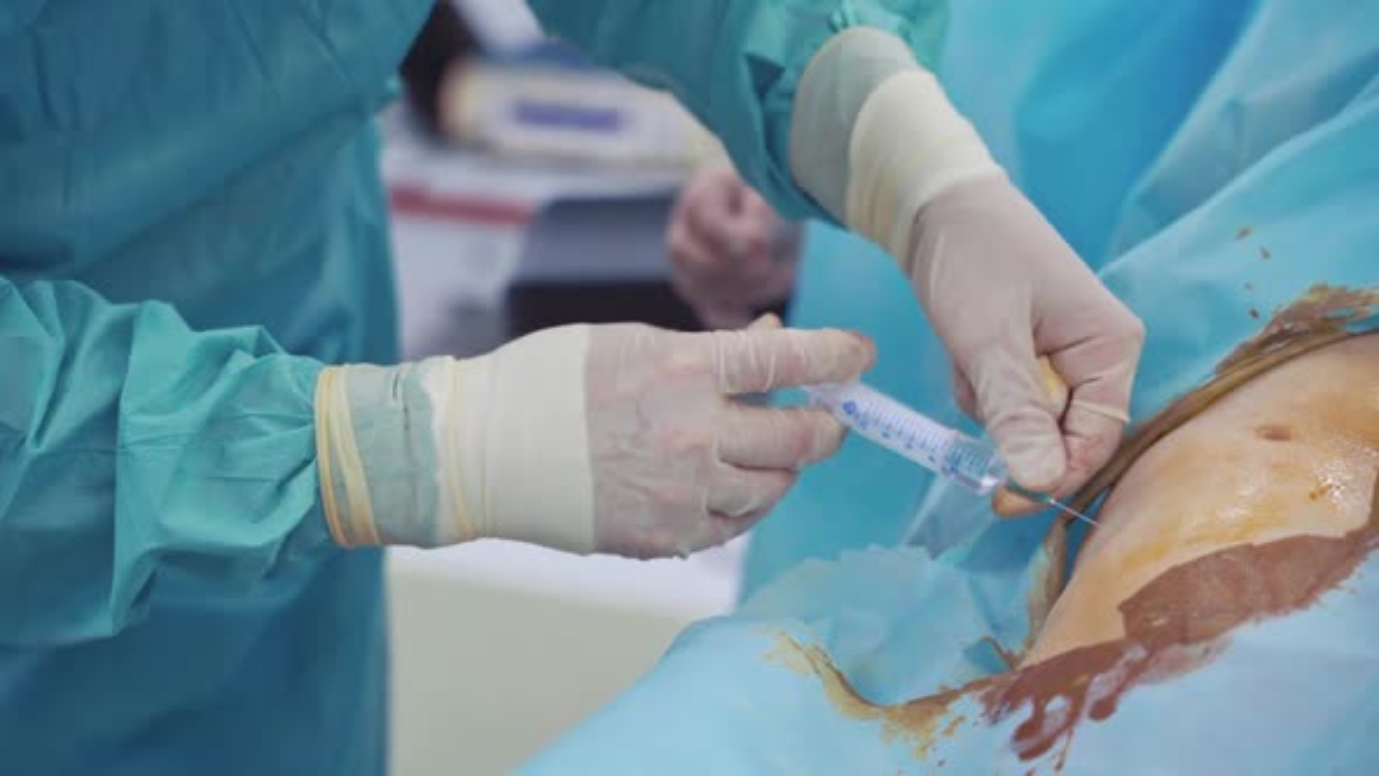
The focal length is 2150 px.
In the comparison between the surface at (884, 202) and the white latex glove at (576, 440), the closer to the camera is the white latex glove at (576, 440).
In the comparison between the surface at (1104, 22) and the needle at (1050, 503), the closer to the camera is the needle at (1050, 503).
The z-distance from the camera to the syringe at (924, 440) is 92.2 cm.
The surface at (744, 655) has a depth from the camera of 85.6 cm.
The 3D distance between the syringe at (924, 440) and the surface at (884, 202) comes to 14.8 cm.
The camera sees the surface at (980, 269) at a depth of 95.2 cm.
